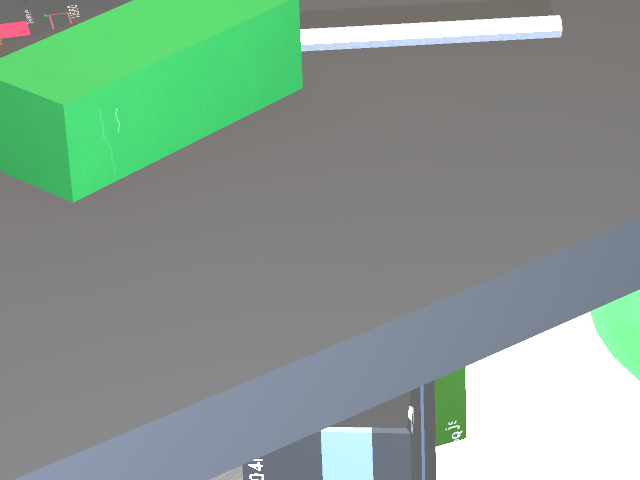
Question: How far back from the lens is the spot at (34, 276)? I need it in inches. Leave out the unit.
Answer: 17.5

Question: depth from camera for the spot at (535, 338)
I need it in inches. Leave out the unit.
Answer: 35.0

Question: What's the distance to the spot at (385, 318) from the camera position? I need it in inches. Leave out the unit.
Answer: 16.7

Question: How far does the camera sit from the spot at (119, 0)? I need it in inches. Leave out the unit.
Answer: 39.1

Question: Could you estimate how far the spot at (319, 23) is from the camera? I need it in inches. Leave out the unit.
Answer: 21.3

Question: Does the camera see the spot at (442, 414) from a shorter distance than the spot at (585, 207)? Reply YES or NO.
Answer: NO

